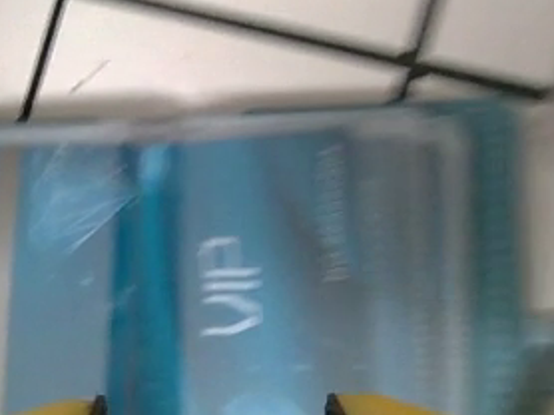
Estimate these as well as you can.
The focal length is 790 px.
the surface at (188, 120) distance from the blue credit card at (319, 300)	0.055 m
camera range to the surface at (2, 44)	0.215 m
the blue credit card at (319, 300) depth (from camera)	0.161 m
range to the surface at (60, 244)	0.186 m
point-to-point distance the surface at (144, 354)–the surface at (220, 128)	0.053 m
